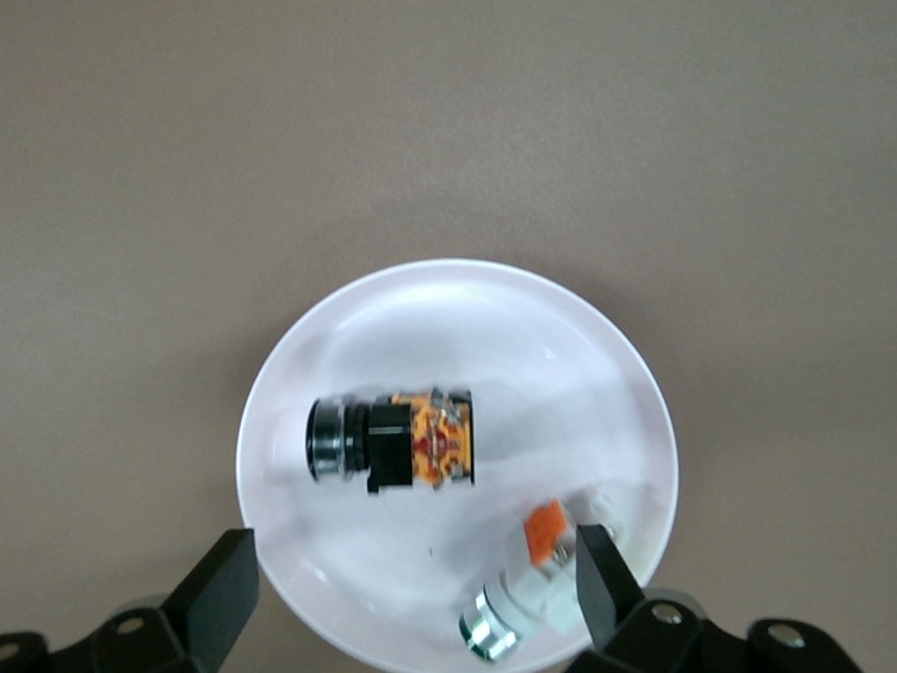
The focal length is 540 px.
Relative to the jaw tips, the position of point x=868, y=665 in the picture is lower.
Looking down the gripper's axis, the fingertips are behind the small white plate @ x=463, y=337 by 7 cm.
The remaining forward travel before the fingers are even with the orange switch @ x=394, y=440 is 5 cm.
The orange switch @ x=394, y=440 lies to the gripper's left.
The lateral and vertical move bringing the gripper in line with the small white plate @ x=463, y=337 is 2 cm to the right and 5 cm up.
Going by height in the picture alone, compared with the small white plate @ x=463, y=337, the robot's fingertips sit lower.
